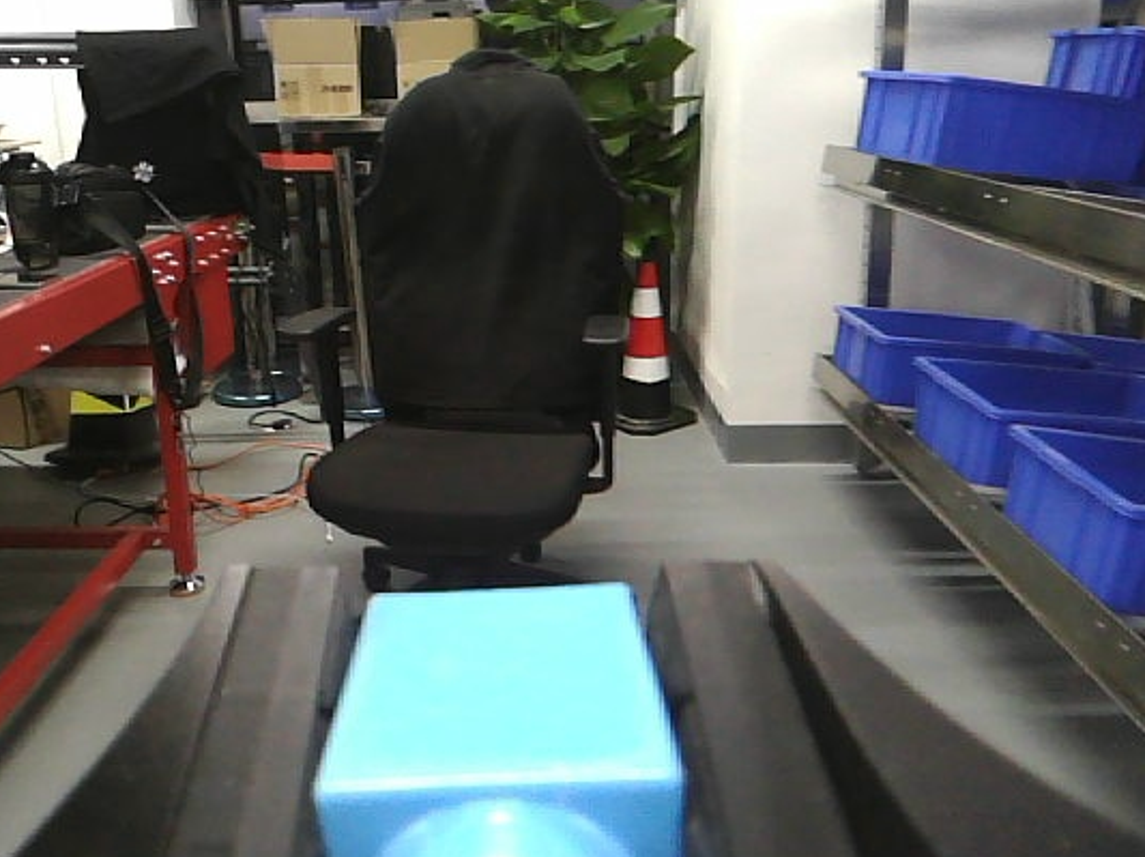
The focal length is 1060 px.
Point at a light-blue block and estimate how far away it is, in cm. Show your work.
Location: (503, 763)
Endpoints: (327, 743), (675, 743)
Size in pixels = 675 - 327 = 348 px
True size ≈ 2.7 cm
Distance = focal length × true size / size in pixels = 1060 × 2.7 / 348 = 8.2 cm
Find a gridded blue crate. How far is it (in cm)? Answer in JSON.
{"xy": [1094, 499], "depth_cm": 146.3}
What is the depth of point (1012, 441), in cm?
172.2
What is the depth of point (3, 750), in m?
1.80
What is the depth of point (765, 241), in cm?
265.3
